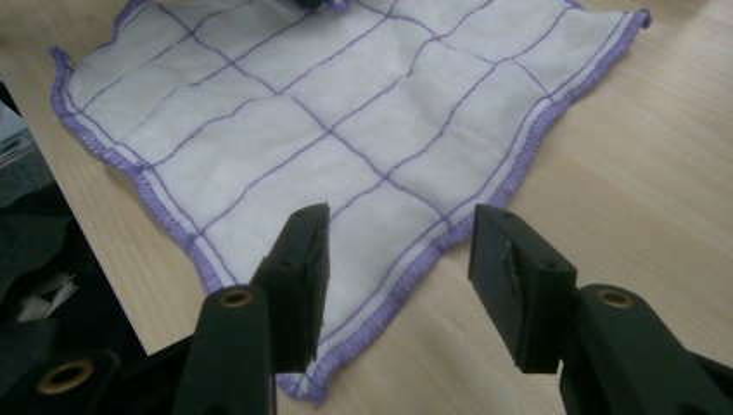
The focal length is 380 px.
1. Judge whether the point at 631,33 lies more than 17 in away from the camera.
No
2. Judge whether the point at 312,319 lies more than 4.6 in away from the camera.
No
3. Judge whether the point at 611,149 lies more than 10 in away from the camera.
No
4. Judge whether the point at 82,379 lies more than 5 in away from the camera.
No
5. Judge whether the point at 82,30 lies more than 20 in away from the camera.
No
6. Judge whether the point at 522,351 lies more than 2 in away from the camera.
Yes
